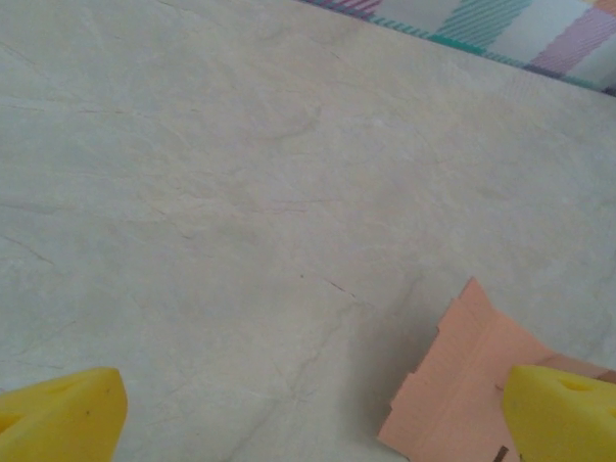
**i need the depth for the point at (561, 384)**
7.7cm

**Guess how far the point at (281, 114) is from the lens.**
28.1cm

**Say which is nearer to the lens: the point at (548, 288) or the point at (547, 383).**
the point at (547, 383)

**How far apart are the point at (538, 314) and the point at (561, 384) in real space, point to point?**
27.2cm

